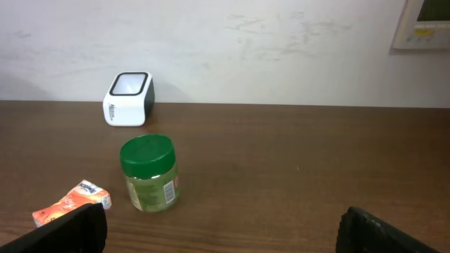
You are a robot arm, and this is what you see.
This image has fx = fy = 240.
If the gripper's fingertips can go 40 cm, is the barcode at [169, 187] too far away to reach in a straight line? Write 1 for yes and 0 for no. 0
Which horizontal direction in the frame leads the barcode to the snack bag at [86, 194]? left
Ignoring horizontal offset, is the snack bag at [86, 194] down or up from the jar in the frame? down
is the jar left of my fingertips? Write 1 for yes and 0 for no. 1
